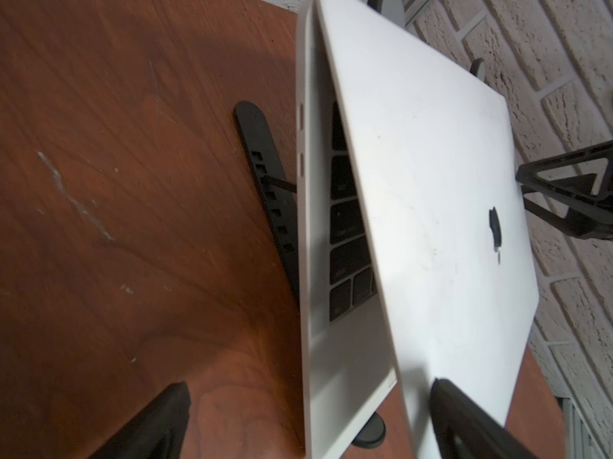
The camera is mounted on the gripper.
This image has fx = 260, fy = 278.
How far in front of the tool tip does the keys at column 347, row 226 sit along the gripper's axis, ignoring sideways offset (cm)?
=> 4.9 cm
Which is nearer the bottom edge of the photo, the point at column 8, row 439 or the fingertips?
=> the point at column 8, row 439
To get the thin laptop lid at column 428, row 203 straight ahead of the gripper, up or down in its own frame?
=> up
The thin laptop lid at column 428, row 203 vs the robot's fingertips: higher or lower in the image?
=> higher
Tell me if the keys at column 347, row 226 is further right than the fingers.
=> yep
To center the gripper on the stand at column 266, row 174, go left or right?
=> left
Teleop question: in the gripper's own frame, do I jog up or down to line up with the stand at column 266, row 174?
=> up
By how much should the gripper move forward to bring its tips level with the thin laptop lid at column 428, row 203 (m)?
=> 0.046 m
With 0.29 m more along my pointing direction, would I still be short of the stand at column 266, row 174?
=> nope
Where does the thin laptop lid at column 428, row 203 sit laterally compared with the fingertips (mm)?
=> 51 mm to the right
